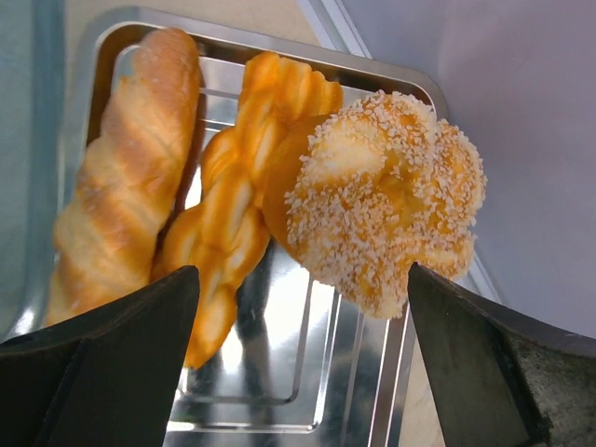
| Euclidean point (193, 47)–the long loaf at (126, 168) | 8.8 cm |
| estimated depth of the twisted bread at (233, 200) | 23.6 cm |
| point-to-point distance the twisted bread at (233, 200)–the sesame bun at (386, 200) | 10.1 cm |
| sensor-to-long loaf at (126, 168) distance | 20.0 cm |
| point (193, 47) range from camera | 22.5 cm |
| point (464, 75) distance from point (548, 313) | 20.8 cm |
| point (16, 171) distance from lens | 23.7 cm |
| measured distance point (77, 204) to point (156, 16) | 13.7 cm |
